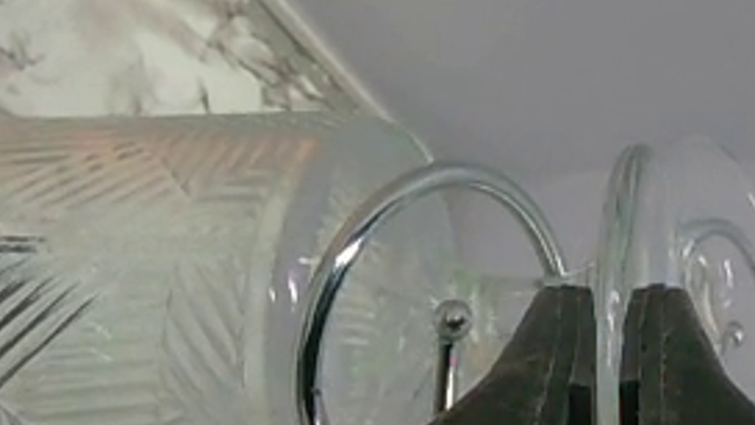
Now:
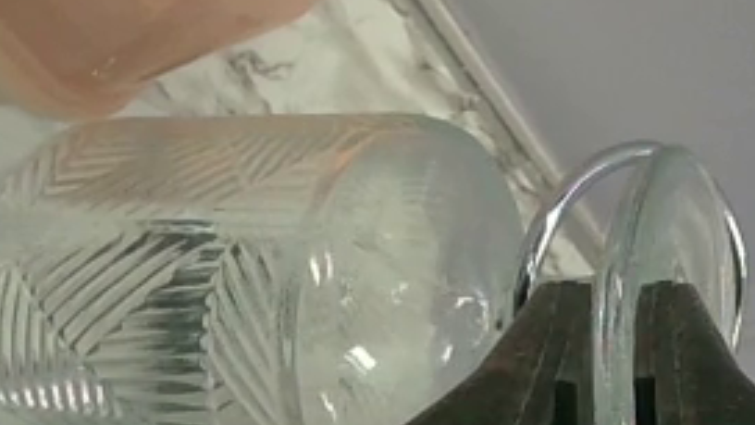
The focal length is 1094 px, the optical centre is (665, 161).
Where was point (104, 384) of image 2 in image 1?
moved
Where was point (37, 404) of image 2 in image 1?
moved
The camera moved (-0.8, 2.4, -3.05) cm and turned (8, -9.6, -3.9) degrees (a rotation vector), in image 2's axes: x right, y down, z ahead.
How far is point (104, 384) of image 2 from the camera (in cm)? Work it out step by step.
Same point in image 1: it moved, so can't triangulate
Depth by eye ≈ 15.5 cm
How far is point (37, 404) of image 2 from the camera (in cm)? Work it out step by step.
Same point in image 1: it moved, so can't triangulate
Depth by eye ≈ 15.9 cm
